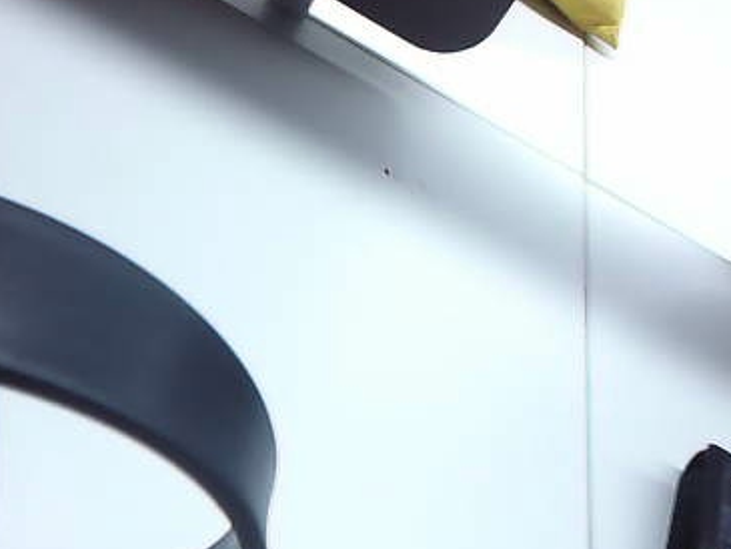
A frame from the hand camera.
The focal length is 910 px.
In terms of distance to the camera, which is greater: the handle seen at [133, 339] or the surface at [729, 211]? the surface at [729, 211]
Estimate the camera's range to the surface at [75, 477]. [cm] 27.0 centimeters
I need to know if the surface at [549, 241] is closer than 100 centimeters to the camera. yes
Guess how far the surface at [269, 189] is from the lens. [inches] 16.0 inches
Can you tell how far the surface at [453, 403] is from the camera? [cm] 37.0 centimeters
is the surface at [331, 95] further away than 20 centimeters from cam yes
